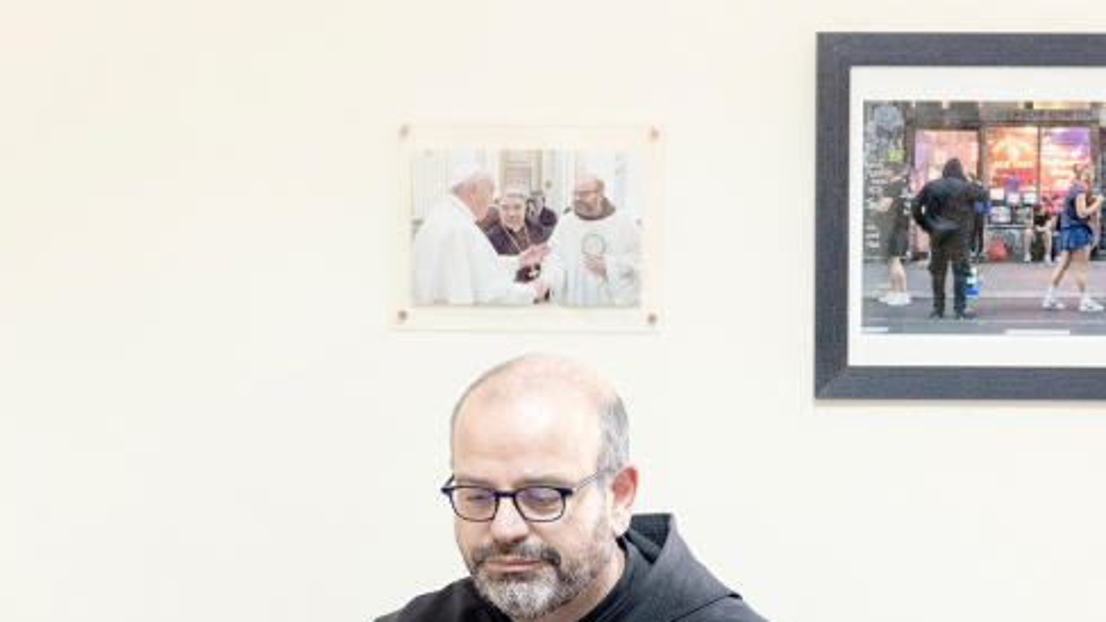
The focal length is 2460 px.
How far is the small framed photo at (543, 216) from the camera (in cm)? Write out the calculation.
Endpoints: (399, 216), (656, 216)
True size ~ 36.9 cm
Size in the image = 656 - 399 = 257 px
Depth = focal length * true size / size in the image = 2460 * 36.9 / 257 = 353.2 cm
